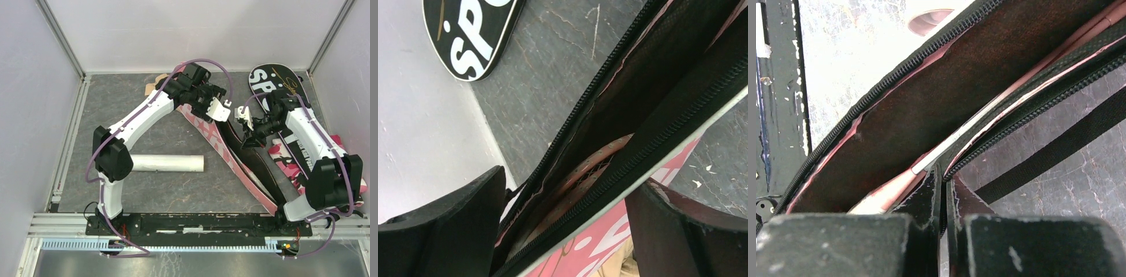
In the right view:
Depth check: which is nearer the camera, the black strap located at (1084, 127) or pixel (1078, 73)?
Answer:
pixel (1078, 73)
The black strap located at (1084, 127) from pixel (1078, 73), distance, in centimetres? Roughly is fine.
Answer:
20
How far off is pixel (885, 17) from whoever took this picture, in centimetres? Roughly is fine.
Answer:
30
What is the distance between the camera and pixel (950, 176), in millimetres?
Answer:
114
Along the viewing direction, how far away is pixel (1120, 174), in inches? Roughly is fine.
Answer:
10
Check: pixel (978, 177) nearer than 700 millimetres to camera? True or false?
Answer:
true
